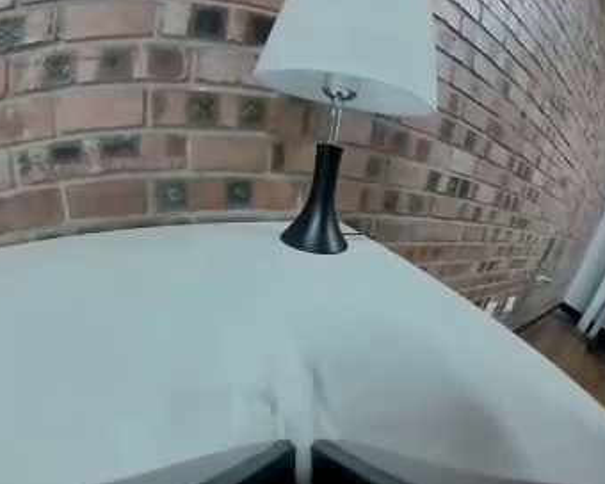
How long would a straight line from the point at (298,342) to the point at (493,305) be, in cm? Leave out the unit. 131
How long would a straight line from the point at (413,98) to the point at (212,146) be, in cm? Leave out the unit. 27
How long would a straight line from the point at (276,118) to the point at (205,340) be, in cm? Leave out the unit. 35
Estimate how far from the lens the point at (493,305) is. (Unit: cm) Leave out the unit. 111
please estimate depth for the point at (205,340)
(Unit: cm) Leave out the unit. 17
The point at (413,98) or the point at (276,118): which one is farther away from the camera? point at (276,118)
